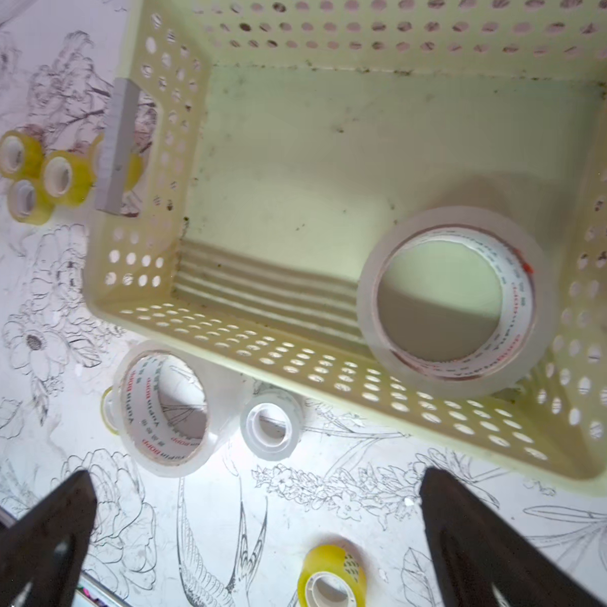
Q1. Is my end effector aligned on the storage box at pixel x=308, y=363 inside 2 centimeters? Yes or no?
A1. no

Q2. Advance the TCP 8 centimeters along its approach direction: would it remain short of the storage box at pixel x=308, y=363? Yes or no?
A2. yes

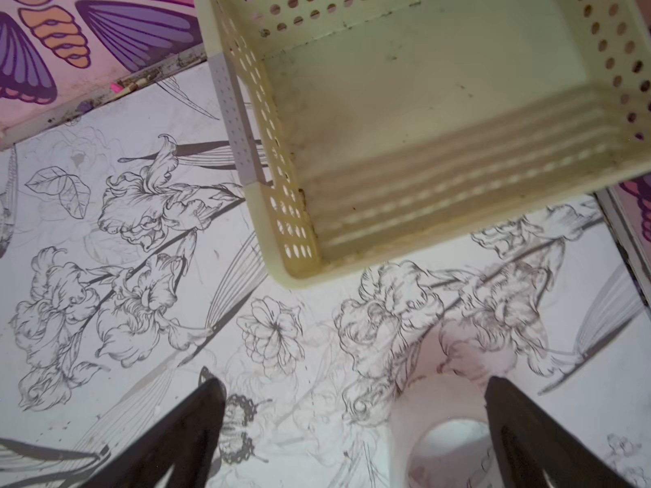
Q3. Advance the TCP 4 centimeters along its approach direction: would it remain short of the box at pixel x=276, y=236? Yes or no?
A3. yes

